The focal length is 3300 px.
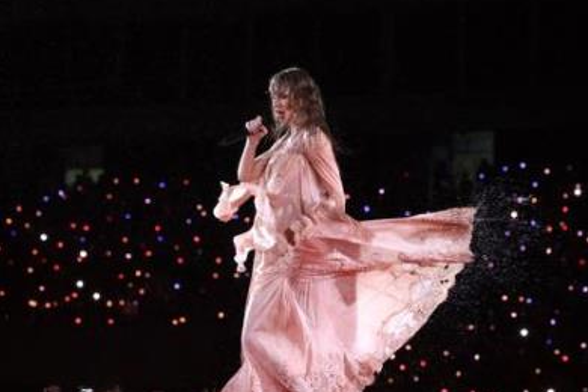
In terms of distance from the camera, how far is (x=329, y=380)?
63.0 ft

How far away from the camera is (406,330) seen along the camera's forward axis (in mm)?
20039

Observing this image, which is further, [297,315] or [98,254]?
[98,254]

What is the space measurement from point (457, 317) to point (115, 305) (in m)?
6.16

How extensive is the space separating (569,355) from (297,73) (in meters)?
8.94

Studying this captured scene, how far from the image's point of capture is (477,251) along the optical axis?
27.7 metres

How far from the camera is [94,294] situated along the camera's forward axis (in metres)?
33.2

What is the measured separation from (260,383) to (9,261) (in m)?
15.0

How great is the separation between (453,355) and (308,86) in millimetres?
8974

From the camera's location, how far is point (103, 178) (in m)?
33.8

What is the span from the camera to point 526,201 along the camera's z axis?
94.4ft

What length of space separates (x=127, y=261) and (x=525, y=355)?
5.90 metres

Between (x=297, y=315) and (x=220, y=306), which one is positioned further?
(x=220, y=306)

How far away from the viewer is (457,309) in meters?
28.0

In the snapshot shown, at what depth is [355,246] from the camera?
19.5 metres

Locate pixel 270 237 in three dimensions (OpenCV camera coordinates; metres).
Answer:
(-0.14, 0.24, 19.30)

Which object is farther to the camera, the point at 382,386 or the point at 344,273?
the point at 382,386

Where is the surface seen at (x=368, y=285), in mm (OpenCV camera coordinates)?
(451, 542, 19948)

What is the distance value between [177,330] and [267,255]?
571 inches

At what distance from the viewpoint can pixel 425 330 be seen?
28223 millimetres

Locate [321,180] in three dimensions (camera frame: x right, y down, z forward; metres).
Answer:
(0.16, -0.09, 19.31)
